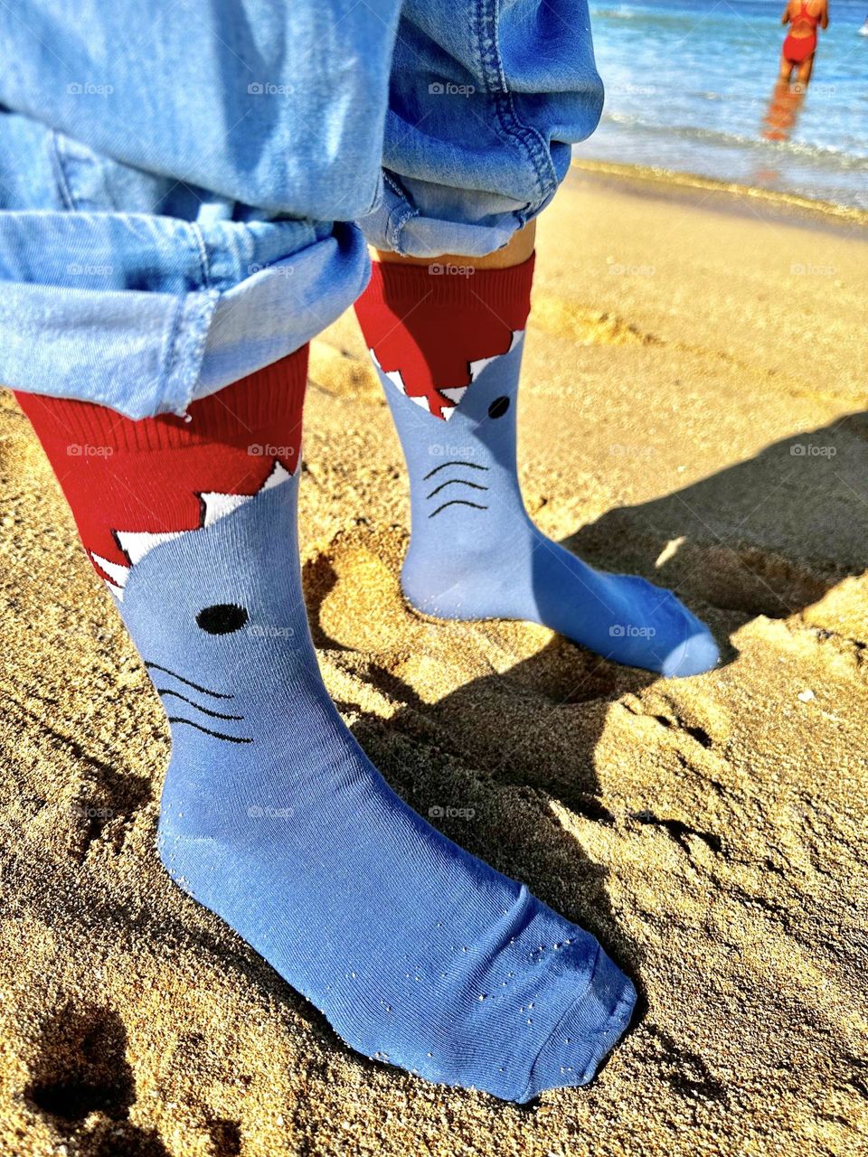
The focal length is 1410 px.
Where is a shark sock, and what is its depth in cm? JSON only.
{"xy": [302, 764], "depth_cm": 63.9}
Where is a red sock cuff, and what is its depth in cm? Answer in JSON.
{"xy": [169, 457], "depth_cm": 52.6}
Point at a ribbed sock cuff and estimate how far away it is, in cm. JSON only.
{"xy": [177, 432], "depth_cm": 51.8}
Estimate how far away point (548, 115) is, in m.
0.658
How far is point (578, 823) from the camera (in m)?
0.719
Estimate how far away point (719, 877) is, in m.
0.700
